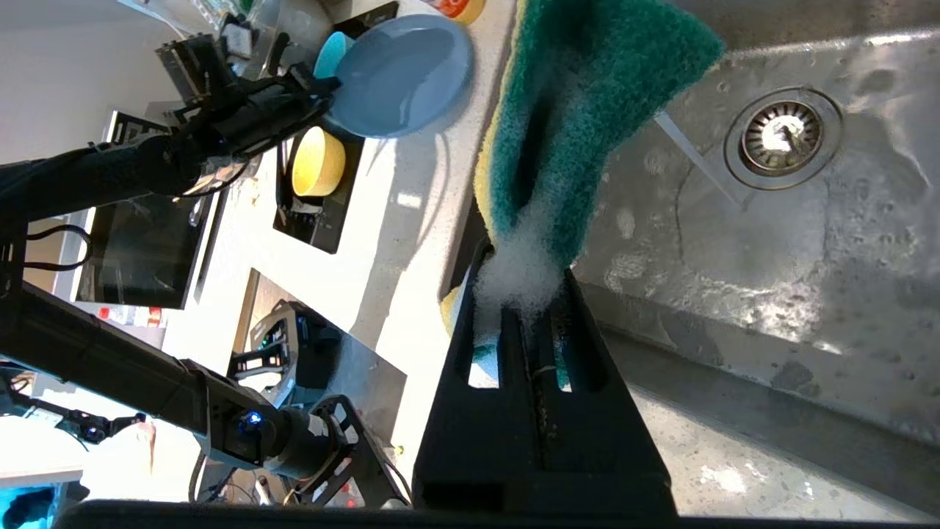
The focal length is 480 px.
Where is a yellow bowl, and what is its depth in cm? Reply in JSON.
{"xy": [318, 160], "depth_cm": 80.5}
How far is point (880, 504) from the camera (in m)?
0.272
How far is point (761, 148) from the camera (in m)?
0.536
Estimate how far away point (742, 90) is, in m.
0.557
